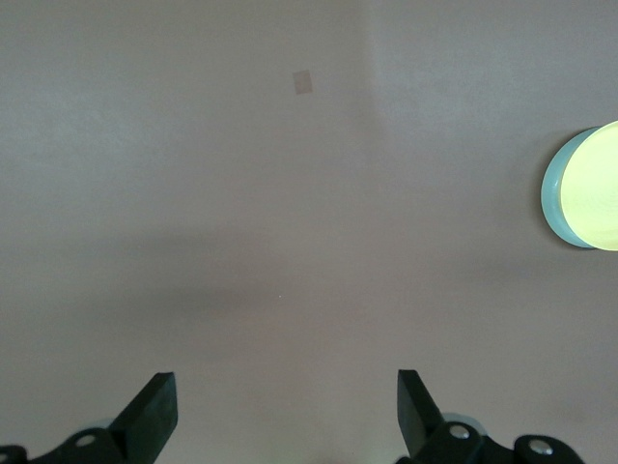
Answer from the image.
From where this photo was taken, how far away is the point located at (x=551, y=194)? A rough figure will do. 541 mm.
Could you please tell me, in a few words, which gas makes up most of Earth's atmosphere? Nitrogen
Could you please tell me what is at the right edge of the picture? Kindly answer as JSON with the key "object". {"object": "a round item with a pale yellow-green face and a light blue side, possibly a cup or bowl"}
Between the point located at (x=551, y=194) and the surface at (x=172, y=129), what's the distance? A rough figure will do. 558 mm.
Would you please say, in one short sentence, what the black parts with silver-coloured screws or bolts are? They appear to be the fingers of a gripper.
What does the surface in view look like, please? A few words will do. A plain, smooth, greyish-white surface
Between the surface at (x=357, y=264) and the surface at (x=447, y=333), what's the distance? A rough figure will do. 188 mm.
